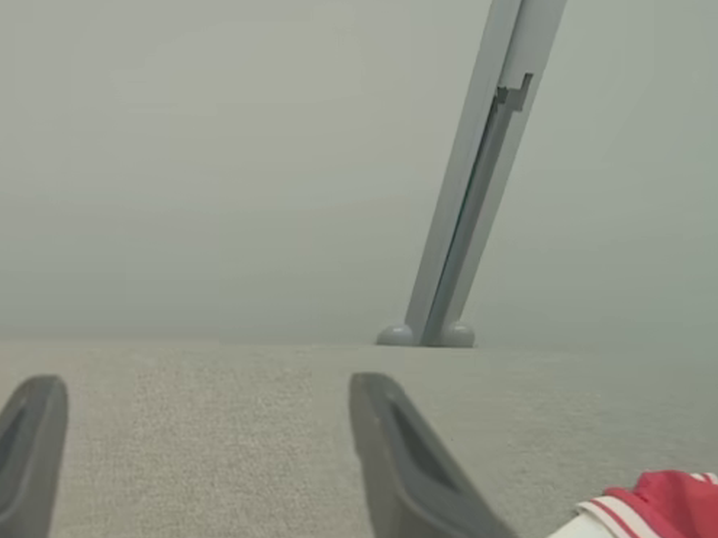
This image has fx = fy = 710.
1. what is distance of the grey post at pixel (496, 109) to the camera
About 0.732m.
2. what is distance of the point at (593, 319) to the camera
About 0.872m.
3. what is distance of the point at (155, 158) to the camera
About 0.615m.
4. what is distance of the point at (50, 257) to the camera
About 0.612m.
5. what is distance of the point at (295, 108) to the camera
About 0.646m.
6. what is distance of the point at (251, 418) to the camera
About 0.337m.
